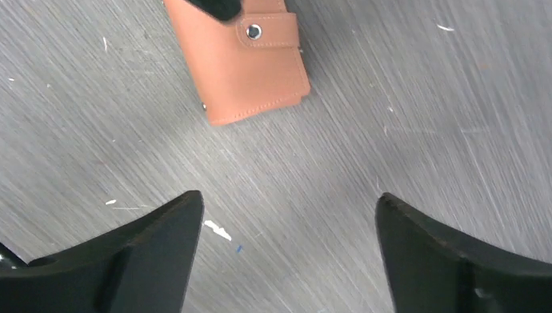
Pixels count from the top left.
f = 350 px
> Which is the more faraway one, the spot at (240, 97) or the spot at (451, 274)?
spot at (240, 97)
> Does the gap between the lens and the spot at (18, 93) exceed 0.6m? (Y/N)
N.
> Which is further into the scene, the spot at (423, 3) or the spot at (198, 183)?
spot at (198, 183)
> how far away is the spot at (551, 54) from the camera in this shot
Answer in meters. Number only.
0.269
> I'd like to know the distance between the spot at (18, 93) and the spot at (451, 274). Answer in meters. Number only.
0.293
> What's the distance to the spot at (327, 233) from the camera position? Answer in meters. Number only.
0.317
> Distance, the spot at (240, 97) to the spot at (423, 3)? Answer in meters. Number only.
0.152
